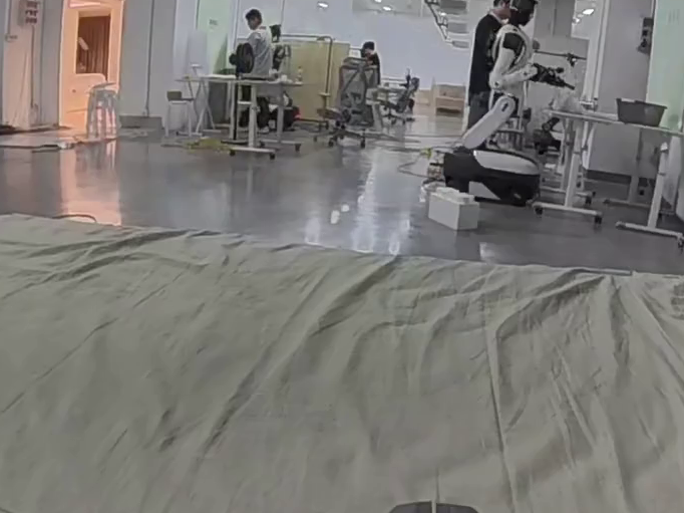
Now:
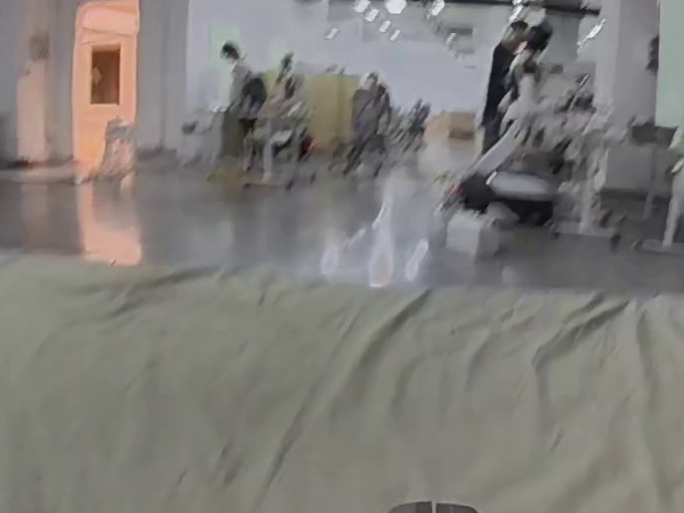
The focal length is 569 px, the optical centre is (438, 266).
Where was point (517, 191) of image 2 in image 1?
[501, 167]
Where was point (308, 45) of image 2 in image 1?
[298, 15]
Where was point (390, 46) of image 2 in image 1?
[381, 19]
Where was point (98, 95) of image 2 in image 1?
[85, 62]
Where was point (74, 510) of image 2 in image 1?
[7, 470]
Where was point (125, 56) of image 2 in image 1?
[114, 23]
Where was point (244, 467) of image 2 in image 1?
[184, 431]
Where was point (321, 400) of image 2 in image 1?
[273, 364]
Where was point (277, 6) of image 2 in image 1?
out of view
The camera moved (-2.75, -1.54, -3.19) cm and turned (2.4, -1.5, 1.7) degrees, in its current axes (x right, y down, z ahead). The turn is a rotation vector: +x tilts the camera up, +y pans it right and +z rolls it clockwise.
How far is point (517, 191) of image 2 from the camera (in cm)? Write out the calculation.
Match in image 1: (501, 167)
Lens distortion: small
With the camera's turn undone = (501, 167) rotated by (-2.4, 1.5, -1.7) degrees = (513, 189)
Shift in x = 513 - 517 = -4 px, too small to triangulate
Depth ~ 406.4 cm
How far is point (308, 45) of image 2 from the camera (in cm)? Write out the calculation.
Match in image 1: (298, 15)
Lens distortion: too large to triangulate
Depth ~ 714.6 cm
